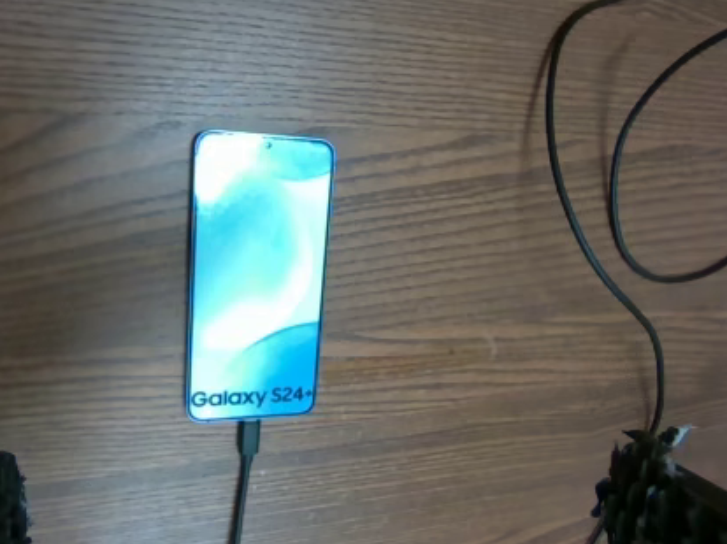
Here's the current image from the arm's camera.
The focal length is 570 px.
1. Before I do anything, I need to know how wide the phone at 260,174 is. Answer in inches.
2.9 inches
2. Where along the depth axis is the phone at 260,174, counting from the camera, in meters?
0.299 meters
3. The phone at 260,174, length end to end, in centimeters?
15.7 centimeters
